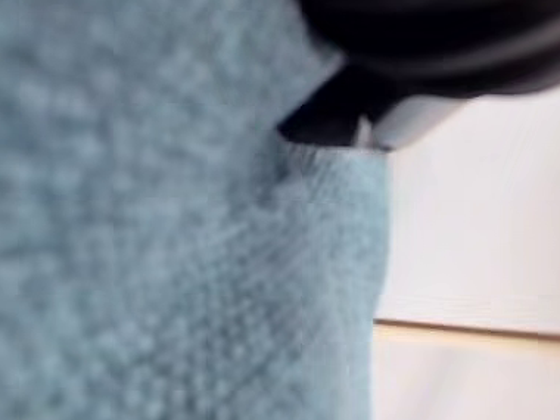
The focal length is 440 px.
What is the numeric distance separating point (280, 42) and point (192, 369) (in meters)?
0.048

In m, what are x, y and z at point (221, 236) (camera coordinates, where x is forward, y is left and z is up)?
(0.071, 0.010, -0.004)

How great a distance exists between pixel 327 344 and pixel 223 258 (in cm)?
3.1

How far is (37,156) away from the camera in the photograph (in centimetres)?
4.3

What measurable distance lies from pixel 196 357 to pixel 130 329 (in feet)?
0.047

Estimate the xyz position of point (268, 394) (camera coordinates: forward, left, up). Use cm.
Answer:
(7.7, 0.2, -3.1)

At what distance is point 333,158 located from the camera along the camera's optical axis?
99 mm

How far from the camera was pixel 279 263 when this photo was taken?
0.275 feet

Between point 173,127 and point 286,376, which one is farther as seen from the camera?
point 286,376

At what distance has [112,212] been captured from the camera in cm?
5.0

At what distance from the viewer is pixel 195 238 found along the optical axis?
64 mm

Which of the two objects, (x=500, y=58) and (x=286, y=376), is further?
(x=286, y=376)

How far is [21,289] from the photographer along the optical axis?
0.043m

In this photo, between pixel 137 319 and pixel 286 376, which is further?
pixel 286 376

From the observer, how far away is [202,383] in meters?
0.065

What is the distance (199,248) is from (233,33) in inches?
1.21

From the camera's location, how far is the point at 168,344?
0.196 feet

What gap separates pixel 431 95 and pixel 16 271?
2.31 inches

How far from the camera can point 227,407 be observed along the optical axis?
0.225ft

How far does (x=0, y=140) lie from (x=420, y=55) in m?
0.049

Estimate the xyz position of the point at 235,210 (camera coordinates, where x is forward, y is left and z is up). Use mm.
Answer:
(73, 8, 0)
